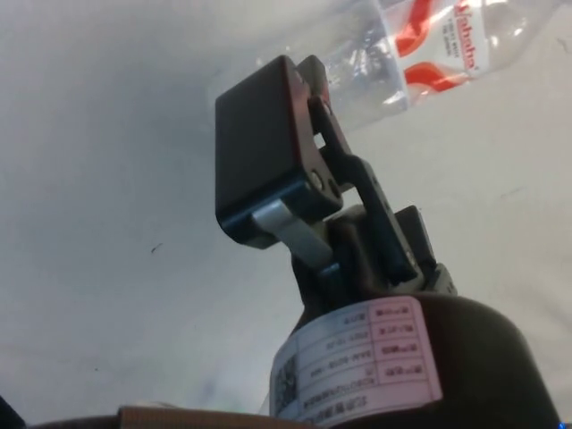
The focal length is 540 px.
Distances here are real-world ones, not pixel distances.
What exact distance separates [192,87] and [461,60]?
16.8 cm

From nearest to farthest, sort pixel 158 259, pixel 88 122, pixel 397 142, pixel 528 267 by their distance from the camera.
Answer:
pixel 88 122 → pixel 397 142 → pixel 158 259 → pixel 528 267

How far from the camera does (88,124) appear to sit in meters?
0.370

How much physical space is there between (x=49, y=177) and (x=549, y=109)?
0.365 metres

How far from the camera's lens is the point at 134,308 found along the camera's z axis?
52.1 centimetres

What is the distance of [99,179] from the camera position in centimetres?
40.4

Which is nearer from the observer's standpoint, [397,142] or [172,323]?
[397,142]

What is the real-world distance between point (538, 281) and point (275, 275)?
0.857 ft

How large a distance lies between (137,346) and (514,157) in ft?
1.322

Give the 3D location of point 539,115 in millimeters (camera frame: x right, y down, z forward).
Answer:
(183, -79, 398)

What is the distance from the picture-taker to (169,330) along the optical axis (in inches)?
21.73

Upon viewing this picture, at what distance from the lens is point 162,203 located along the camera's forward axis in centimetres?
42.7

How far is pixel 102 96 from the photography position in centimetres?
35.6

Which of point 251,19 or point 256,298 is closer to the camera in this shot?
point 251,19

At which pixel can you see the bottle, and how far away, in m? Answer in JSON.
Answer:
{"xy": [429, 49], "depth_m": 0.292}

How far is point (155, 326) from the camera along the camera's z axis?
54.5 cm

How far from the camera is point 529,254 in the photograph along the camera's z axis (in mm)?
510

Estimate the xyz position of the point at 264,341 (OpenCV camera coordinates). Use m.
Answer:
(-0.024, 0.123, 0.570)
